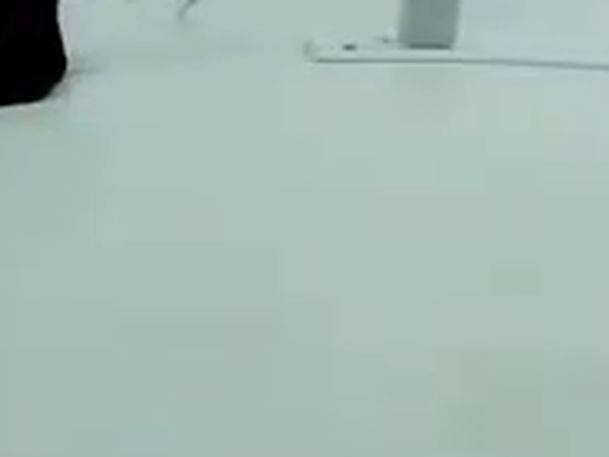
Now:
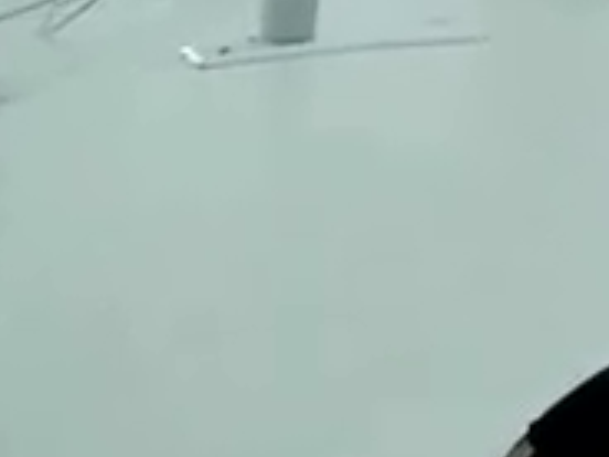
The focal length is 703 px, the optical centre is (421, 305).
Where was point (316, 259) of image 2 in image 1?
[309, 270]
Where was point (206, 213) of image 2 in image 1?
[223, 202]
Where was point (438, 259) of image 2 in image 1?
[460, 296]
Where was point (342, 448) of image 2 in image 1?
out of view
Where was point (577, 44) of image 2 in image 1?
out of view
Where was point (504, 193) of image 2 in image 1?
[593, 233]
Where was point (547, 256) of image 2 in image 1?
out of view
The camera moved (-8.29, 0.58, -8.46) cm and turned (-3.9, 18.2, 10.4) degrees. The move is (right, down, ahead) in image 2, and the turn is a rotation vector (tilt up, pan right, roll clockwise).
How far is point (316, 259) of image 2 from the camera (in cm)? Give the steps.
Same point in image 1: (309, 270)
Lens distortion: small
Corrected for the turn = (309, 270) rotated by (3.9, -18.2, -10.4) degrees = (49, 260)
Parallax in x = 49 - 316 = -267 px
Pixels from centre = 49 - 421 = -372 px
Depth = (focal length · move right - pixels from centre · move ahead) / parallax = (703 · (-8.29) - (-372) · (-8.46)) / (-267) = (-5827.87 - 3147.12) / (-267) = -8974.99 / (-267) = 33.6 cm
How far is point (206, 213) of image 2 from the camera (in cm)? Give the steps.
Same point in image 1: (223, 202)
Lens distortion: too large to triangulate
Estimated depth ≈ 35.3 cm
